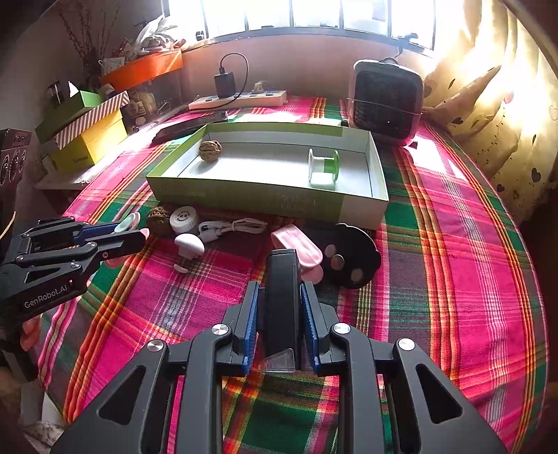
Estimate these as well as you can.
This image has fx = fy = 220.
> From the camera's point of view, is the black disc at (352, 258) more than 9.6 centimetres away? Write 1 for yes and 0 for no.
1
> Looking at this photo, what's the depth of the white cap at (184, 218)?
17.8 centimetres.
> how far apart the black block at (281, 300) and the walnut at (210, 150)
22.4 centimetres.
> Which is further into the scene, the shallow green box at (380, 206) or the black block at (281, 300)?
The shallow green box.
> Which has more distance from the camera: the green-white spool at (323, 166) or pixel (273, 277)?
The green-white spool at (323, 166).
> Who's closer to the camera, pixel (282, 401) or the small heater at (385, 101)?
Pixel (282, 401).
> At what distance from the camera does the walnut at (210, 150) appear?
25.5 centimetres.
